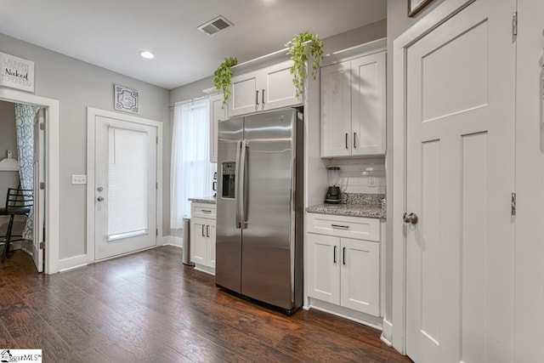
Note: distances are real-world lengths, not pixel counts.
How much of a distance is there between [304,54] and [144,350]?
2660 millimetres

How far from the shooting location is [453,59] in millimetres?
1427

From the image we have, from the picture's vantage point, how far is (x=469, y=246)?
4.44ft

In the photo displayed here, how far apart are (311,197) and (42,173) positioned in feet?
11.1

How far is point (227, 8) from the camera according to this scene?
7.87ft

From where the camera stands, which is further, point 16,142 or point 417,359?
point 16,142

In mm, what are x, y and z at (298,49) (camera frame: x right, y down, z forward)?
(240, -1180, 2309)

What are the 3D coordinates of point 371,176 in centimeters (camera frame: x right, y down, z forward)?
(102, -5, 264)

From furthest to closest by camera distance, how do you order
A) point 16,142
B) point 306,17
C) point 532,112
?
point 16,142, point 306,17, point 532,112

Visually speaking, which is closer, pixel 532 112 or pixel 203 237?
pixel 532 112

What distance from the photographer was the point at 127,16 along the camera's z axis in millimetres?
2529

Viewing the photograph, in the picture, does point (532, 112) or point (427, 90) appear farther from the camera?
point (427, 90)

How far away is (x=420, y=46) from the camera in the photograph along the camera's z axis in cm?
163

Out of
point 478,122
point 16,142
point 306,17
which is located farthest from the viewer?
point 16,142

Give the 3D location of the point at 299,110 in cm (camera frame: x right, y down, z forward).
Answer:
(27, -69, 250)

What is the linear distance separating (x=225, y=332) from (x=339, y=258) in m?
1.10

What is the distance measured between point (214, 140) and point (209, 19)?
1.40 metres

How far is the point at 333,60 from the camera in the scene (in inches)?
98.8

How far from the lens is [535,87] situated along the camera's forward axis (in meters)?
1.05

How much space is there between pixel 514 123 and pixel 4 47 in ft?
15.0

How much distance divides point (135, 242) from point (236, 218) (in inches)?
99.0

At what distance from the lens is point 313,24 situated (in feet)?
8.60

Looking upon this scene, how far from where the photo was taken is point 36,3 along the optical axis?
234cm
